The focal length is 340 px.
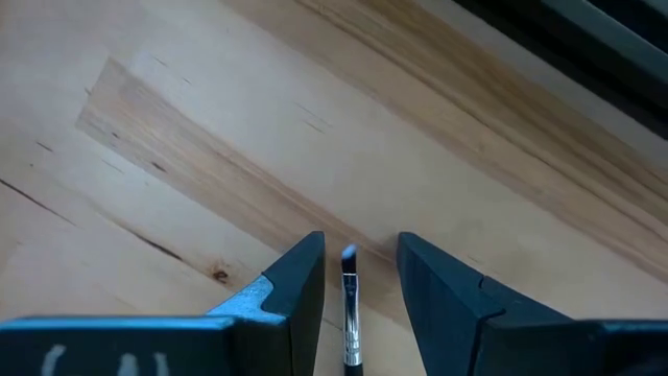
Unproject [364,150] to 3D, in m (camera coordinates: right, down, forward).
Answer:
(0.009, -0.013, 0.104)

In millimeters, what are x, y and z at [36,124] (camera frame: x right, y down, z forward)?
(-95, -21, 106)

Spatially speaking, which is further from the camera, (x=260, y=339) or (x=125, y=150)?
(x=125, y=150)

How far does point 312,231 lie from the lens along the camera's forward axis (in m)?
0.10

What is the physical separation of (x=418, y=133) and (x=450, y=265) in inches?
1.64

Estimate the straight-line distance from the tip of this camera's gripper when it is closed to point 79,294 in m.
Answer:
0.10

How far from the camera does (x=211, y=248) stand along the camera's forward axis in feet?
0.36

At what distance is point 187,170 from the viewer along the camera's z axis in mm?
106

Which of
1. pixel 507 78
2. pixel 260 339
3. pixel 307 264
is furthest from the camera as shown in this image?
pixel 507 78

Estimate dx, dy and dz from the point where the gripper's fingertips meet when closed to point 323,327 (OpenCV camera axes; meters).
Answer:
(-0.015, 0.025, 0.001)

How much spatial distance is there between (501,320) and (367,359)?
0.216 ft

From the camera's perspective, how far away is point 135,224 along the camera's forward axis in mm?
109

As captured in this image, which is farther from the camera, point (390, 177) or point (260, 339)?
point (390, 177)

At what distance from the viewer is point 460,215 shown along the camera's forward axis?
0.344ft

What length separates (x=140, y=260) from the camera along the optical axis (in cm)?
11.0

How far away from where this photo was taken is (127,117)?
10.5 centimetres

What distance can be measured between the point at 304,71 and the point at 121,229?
3.05 inches

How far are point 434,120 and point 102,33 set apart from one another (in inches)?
4.12

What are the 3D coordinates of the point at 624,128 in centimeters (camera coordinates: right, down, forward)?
(8.7, -1.9, 10.1)

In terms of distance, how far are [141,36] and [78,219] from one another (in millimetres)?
62

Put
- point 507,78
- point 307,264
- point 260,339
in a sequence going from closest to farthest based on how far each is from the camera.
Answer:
1. point 260,339
2. point 307,264
3. point 507,78

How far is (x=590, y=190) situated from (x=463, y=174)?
0.04 meters

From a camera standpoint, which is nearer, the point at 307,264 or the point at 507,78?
the point at 307,264

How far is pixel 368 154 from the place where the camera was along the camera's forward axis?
0.340ft

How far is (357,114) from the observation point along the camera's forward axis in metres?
0.10

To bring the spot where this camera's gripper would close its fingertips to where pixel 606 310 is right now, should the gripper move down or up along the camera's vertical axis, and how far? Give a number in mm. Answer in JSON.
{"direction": "down", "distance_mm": 19}

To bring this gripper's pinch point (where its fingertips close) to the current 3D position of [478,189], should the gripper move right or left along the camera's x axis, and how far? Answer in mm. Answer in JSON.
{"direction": "right", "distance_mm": 34}
